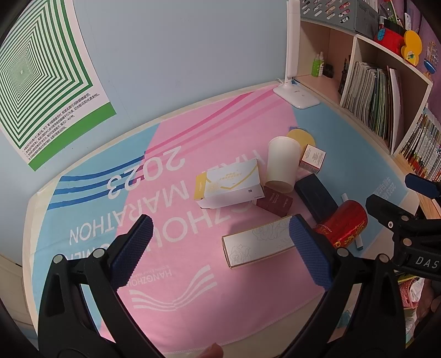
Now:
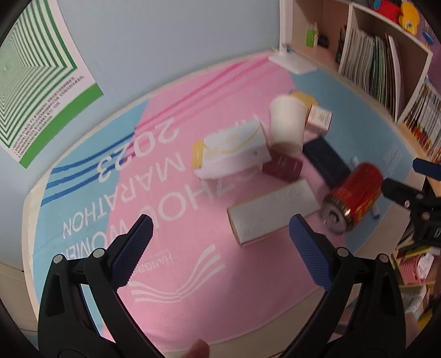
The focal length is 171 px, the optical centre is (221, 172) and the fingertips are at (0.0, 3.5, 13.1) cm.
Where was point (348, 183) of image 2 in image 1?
[335, 217]
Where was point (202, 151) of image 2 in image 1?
[204, 184]
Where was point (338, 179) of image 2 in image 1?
[325, 214]
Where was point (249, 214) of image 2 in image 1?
[240, 242]
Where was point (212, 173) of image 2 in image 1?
[212, 204]
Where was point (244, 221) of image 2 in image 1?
[235, 248]
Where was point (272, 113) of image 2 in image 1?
[269, 152]
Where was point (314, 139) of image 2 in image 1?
[307, 176]
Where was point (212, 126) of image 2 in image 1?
[216, 159]
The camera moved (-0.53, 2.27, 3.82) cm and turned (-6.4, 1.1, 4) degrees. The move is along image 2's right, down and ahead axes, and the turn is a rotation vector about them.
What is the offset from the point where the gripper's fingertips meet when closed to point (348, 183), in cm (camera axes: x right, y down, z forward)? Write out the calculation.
In image 1: (335, 217)
Lens distortion: too large to triangulate
Estimated depth ~ 18.0 cm
Right of the camera ~ 17.0 cm
Down from the camera ~ 1.5 cm
From the fingertips = (right, down, depth) - fingertips = (17.0, 1.5, 18.0) - (0.0, 3.5, 13.1) = (17.0, -2.0, 4.9) cm
Between the fingers? no
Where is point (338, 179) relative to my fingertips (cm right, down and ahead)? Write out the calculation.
In image 1: (325, 214)
Lens distortion: too large to triangulate
Estimated depth ~ 22.2 cm
Right of the camera ~ 18.4 cm
Down from the camera ~ 1.1 cm
From the fingertips = (right, down, depth) - fingertips = (18.4, 1.1, 22.2) - (0.0, 3.5, 13.1) = (18.4, -2.4, 9.1) cm
Between the fingers? no
